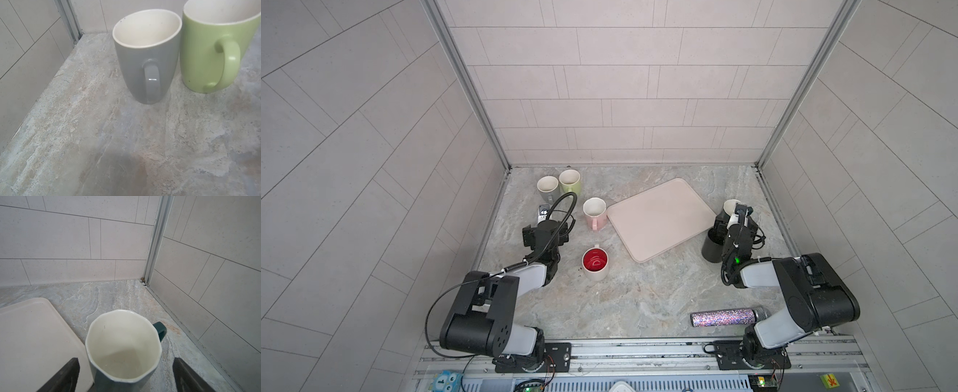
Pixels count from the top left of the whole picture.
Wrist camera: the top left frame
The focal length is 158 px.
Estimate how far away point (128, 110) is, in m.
0.249
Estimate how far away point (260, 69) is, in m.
0.243
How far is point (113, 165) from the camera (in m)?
0.203
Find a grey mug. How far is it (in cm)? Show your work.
Location: (146, 61)
Edge pixels: (116, 50), (177, 59)
Size in the image = sqrt((177 - 116)**2 + (59 - 50)**2) = 62 px
True size ~ 7.4 cm
Distance = focal length * true size / size in the image = 158 * 7.4 / 62 = 18.9 cm
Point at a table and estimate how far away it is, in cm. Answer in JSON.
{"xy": [121, 147], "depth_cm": 21.5}
